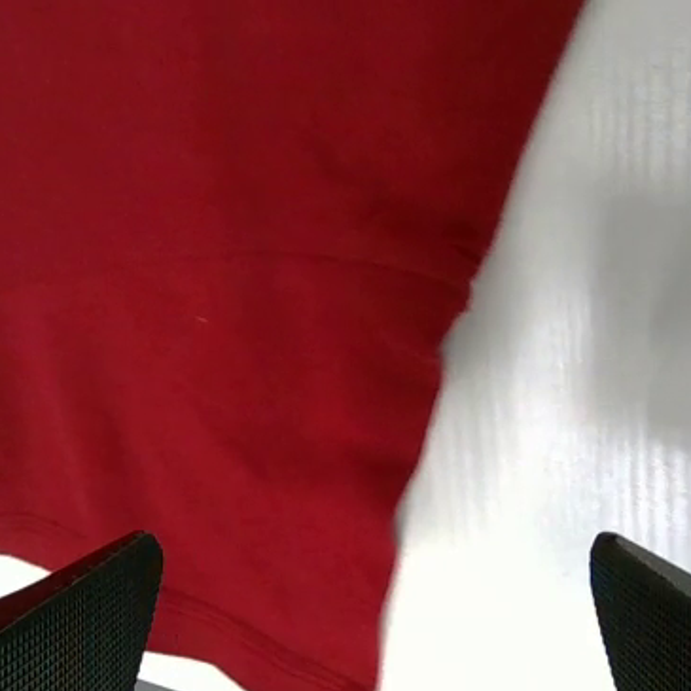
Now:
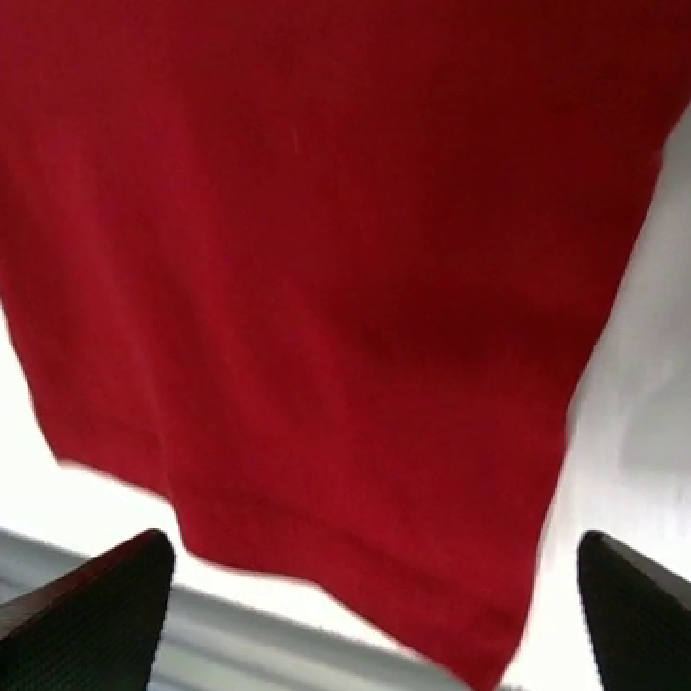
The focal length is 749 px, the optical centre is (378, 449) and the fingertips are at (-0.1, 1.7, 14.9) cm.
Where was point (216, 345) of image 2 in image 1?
[137, 463]
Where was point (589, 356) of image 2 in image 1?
[406, 484]
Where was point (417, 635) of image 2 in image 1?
out of view
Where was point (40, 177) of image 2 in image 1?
[6, 326]
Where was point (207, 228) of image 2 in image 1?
[136, 374]
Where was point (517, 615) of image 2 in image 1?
[368, 688]
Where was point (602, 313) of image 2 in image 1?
[413, 454]
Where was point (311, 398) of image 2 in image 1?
[211, 508]
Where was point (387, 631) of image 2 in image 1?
out of view
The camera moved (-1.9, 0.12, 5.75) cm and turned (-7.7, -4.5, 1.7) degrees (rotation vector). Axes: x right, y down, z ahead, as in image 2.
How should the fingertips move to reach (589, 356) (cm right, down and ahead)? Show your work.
Same point in image 1: (406, 484)
Lens distortion: small
Corrected for the turn = (406, 484) rotated by (7.7, 4.5, -1.7) degrees = (465, 381)
Disparity in x = 465 - 589 = -124 px
Pixels from centre = 465 - 378 = 87 px
Depth = (focal length × move right - pixels from centre × move ahead) / disparity = (749 × (-1.9) - 87 × 5.75) / (-124) = (-1423.1 - 500.25) / (-124) = -1923.35 / (-124) = 15.5 cm
Right of the camera = (x - centre x) × depth / focal length = (589 - 378) × 15.5 / 749 = 4.4 cm
Down from the camera = (y - centre y) × depth / focal length = (356 - 449) × 15.5 / 749 = -1.9 cm
From the fingertips = (right, down, depth) - fingertips = (4.4, -1.9, 15.5) - (-0.1, 1.7, 14.9) = (4.5, -3.6, 0.6) cm
If I closed now, would that point be between the fingertips? no
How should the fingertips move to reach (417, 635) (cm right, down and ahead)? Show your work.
Same point in image 1: out of view, so can't triangulate
Depth by eye ≈ 22.3 cm
Right of the camera = (x - centre x) × depth / focal length = (417 - 378) × 22.3 / 749 = 1.2 cm
Down from the camera = (y - centre y) × depth / focal length = (635 - 449) × 22.3 / 749 = 5.5 cm
From the fingertips = (right, down, depth) - fingertips = (1.2, 5.5, 22.3) - (-0.1, 1.7, 14.9) = (1.3, 3.8, 7.4) cm
If I closed now, would that point be between the fingertips? no
